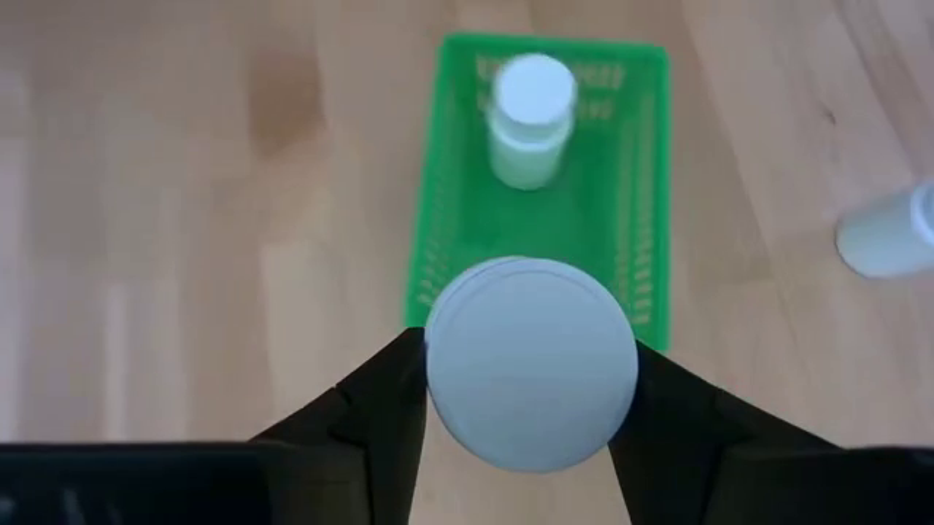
- How is the bottle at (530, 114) positioned relative to the camera? Give its x, y, z in centimeters, where the axes are x right, y down, z forward.
= (2.5, -6.6, 20.2)
